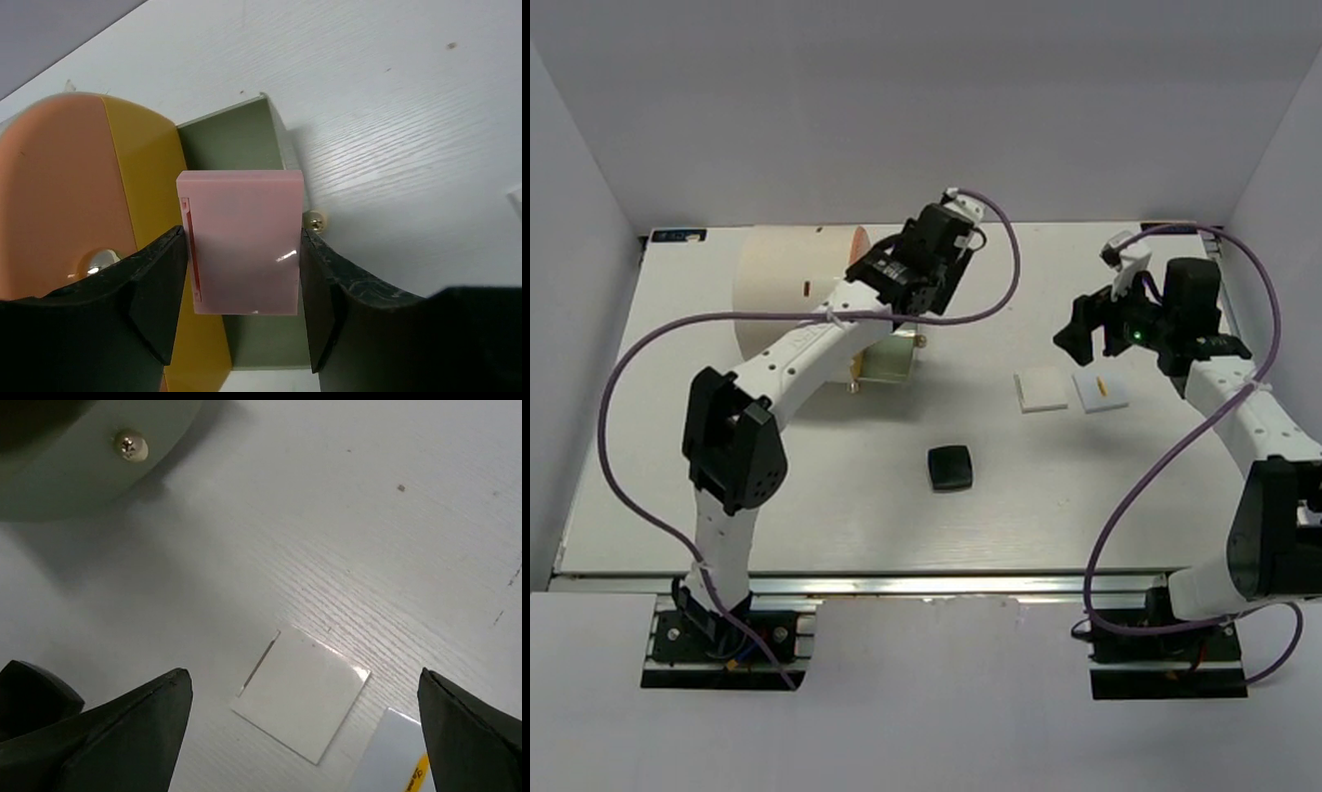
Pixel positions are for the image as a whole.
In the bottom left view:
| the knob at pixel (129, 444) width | 2 centimetres |
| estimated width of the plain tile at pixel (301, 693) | 8 centimetres |
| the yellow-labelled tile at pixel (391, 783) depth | 29 centimetres |
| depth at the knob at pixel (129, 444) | 30 centimetres |
